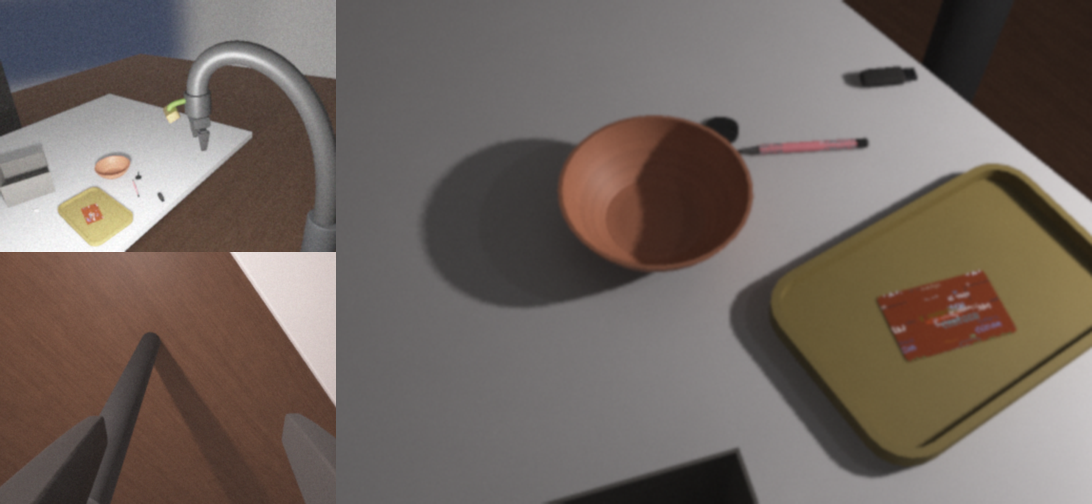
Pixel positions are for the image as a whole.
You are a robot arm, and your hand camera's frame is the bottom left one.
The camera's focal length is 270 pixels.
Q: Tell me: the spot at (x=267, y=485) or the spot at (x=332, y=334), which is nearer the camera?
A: the spot at (x=332, y=334)
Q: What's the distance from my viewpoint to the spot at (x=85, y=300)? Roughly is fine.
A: about 122 centimeters
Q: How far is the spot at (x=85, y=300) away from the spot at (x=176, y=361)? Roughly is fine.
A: about 48 centimeters
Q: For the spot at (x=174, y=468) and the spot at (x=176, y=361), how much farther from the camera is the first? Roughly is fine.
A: about 29 centimeters
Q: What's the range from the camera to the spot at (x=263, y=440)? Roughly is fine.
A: about 147 centimeters
